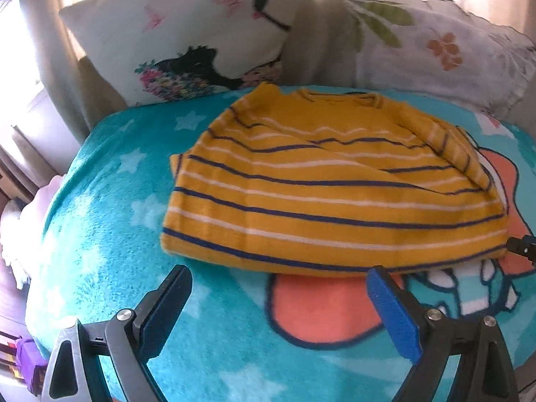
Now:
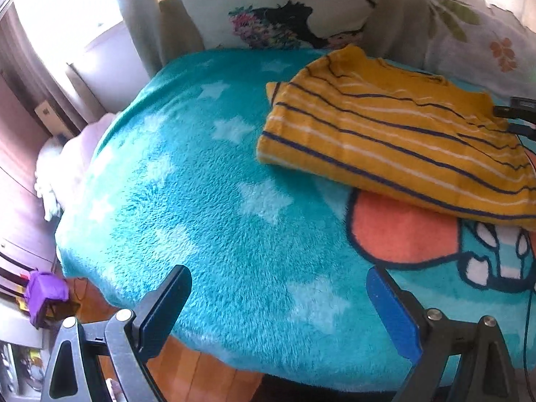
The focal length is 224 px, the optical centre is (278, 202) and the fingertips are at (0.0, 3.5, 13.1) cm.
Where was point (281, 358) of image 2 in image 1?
out of view
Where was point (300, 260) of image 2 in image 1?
[226, 352]
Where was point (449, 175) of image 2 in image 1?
[384, 234]
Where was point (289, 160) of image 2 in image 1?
[194, 256]
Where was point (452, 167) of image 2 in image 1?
[388, 223]
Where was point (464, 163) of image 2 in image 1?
[403, 213]
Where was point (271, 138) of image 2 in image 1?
[172, 235]
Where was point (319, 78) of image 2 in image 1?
[224, 138]
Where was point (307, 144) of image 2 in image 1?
[207, 237]
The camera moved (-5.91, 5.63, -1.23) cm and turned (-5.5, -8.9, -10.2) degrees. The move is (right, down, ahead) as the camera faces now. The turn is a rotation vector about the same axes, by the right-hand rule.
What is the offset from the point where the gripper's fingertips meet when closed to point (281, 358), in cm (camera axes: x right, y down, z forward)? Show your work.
Same point in image 1: out of view, so can't triangulate
Depth ≈ 15.5 cm
Right of the camera ≈ 0.2 cm
Down from the camera ≈ 13.0 cm
From the fingertips = (right, down, depth) − fingertips = (0.2, 13.0, 15.5) − (0.0, 3.5, 13.1) = (0.2, 9.5, 2.4) cm
Would closing now pinch that exact spot? no
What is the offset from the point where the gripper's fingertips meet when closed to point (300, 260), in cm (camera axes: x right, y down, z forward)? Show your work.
Same point in image 1: (226, 352)
Lens distortion: too large to triangulate
Depth ≈ 19.0 cm
Right of the camera = (x − centre x) × depth / focal length = (300 − 278) × 19.0 / 224 = 1.9 cm
Down from the camera = (y − centre y) × depth / focal length = (260 − 202) × 19.0 / 224 = 4.9 cm
From the fingertips = (right, down, depth) − fingertips = (1.9, 4.9, 19.0) − (0.0, 3.5, 13.1) = (1.9, 1.4, 5.9) cm
Would closing now pinch that exact spot? no
